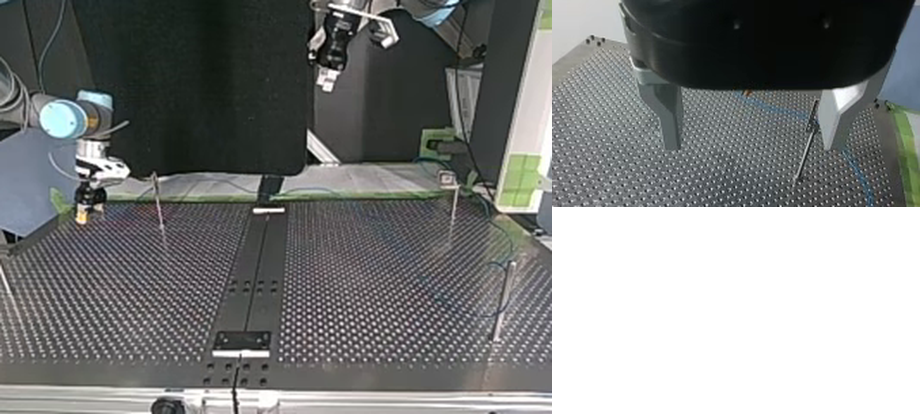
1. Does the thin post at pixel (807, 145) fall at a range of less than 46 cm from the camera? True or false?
False.
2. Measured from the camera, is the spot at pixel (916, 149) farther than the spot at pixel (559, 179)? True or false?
True.
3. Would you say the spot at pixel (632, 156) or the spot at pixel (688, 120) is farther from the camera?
The spot at pixel (688, 120).
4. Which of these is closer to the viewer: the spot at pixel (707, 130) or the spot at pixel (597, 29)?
The spot at pixel (707, 130).
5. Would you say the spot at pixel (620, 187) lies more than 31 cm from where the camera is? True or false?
True.
